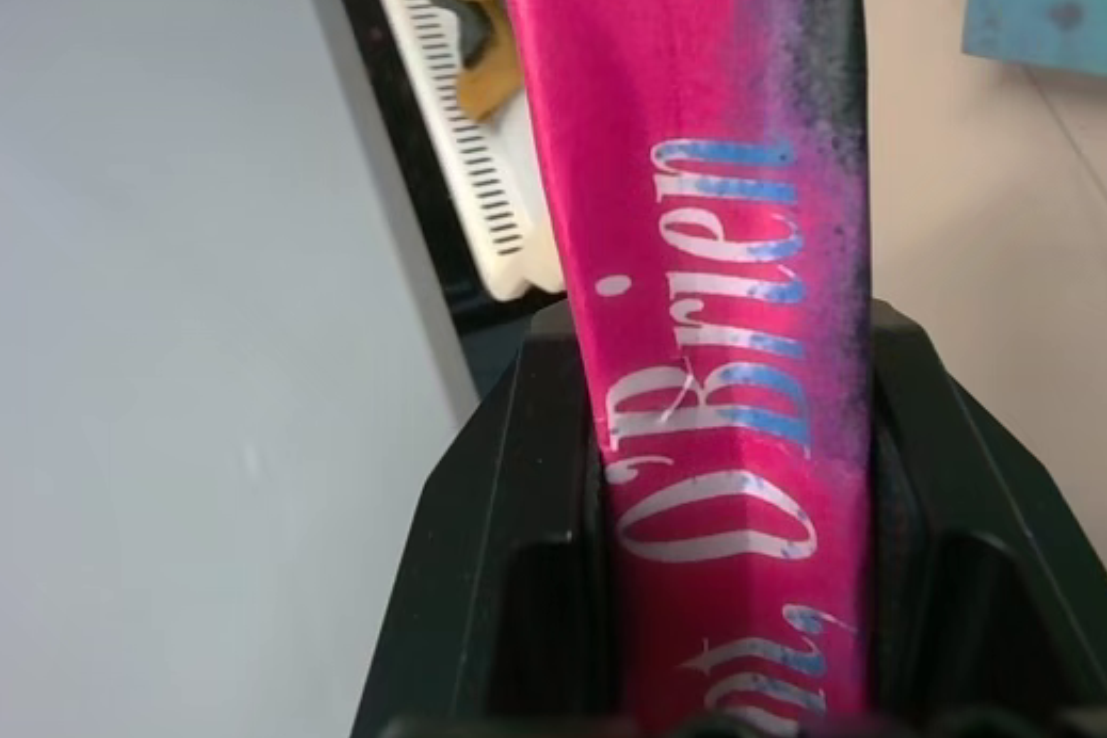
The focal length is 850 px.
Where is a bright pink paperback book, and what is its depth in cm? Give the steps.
Position in the image: (702, 171)
Edges: (557, 239), (866, 231)
Size in the image = sqrt((866 - 557)^2 + (239 - 231)^2) = 309 px
Real size: about 2.3 cm
Distance = focal length * real size / size in the image = 850 * 2.3 / 309 = 6.3 cm
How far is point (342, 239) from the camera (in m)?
0.717
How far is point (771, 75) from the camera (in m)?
0.059
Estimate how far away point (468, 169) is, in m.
0.610
